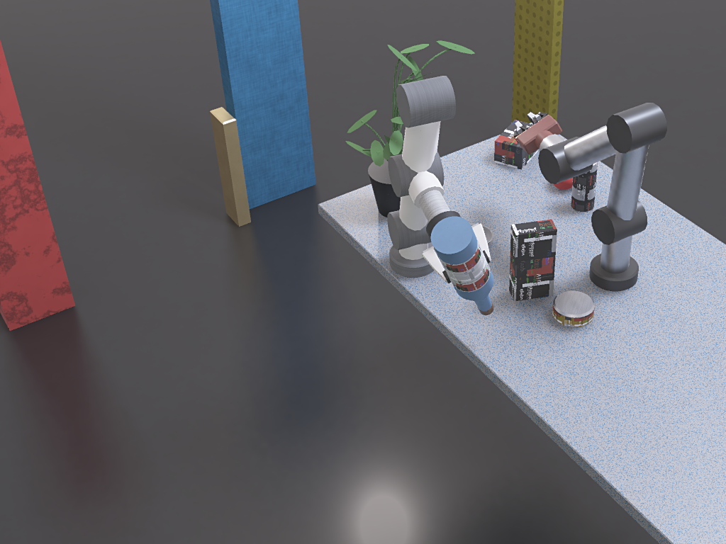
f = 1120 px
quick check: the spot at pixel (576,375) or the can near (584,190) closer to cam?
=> The spot at pixel (576,375).
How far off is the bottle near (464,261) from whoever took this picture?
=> 7 ft.
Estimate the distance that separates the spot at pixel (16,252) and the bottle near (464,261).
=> 6 ft.
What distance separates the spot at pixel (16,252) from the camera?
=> 11 ft.
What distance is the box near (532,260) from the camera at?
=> 8 ft.
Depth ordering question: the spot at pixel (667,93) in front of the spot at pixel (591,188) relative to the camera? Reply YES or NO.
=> NO.
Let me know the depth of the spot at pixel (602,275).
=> 8 ft.
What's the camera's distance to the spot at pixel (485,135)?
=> 14 ft.
